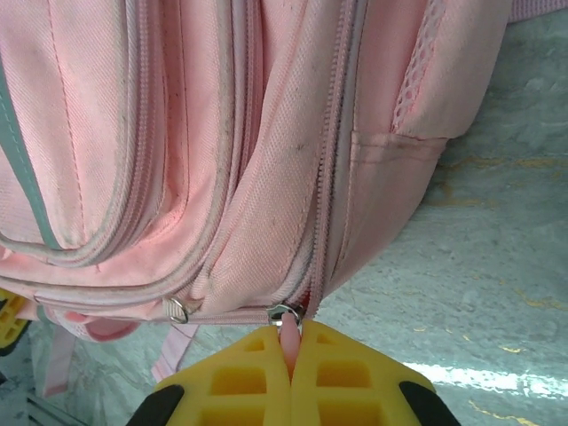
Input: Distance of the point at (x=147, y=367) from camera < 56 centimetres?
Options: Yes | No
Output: Yes
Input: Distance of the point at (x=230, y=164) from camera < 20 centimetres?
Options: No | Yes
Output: Yes
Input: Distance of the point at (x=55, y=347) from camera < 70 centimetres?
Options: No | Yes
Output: Yes
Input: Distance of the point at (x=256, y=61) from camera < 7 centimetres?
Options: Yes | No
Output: No
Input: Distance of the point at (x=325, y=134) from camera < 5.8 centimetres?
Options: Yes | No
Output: No
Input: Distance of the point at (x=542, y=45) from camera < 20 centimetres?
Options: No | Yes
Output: Yes
